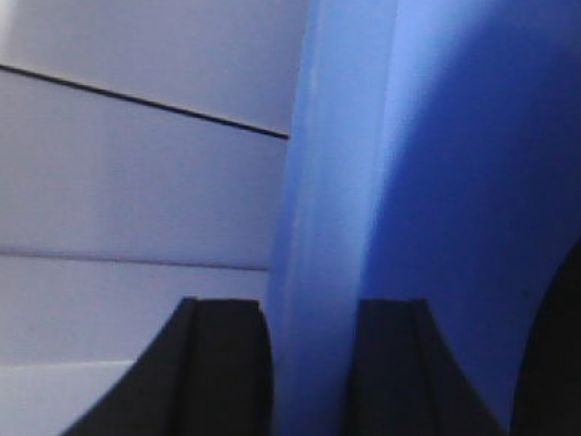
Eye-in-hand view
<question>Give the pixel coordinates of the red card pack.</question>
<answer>No red card pack in view, so I can't say.</answer>
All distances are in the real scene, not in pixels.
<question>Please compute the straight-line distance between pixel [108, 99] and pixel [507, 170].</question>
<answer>about 101 mm</answer>
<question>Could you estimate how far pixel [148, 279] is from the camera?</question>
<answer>about 195 mm</answer>
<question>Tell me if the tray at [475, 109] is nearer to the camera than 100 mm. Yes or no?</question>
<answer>no</answer>
